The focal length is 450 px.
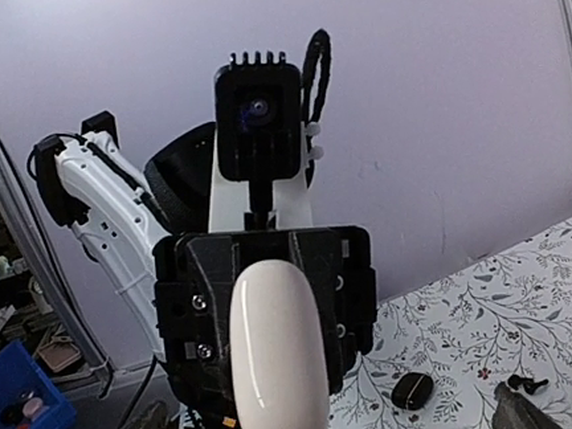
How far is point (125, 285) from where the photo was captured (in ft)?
1.587

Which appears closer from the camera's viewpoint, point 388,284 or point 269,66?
point 269,66

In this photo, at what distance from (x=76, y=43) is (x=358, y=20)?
0.432 m

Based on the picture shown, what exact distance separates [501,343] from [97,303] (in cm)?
64.5

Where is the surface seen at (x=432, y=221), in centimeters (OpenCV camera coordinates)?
(25.5, 1.4, 76.0)

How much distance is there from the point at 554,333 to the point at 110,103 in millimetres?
705

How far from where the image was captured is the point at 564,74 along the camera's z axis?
2.288 ft

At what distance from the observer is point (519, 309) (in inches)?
22.48

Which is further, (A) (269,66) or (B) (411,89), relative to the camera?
(B) (411,89)

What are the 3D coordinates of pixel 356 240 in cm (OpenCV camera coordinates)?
(3.4, 1.2, 21.4)

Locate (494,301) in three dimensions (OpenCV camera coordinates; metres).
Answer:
(0.304, 0.131, 0.608)

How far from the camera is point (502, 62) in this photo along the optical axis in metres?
0.679

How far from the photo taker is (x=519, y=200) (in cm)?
76.9

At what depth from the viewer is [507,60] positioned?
0.679 metres

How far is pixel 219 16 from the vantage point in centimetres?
61.4

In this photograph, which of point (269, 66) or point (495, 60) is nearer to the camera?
point (269, 66)

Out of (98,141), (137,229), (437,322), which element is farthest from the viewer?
(437,322)

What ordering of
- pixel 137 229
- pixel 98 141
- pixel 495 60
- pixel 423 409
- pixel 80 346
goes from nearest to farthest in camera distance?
pixel 137 229
pixel 98 141
pixel 423 409
pixel 495 60
pixel 80 346

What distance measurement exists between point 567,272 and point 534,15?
448 millimetres

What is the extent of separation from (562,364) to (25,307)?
133.3cm

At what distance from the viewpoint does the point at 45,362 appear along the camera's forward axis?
0.841m

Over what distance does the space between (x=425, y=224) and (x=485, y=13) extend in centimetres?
38.0

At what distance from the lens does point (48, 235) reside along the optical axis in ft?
2.254
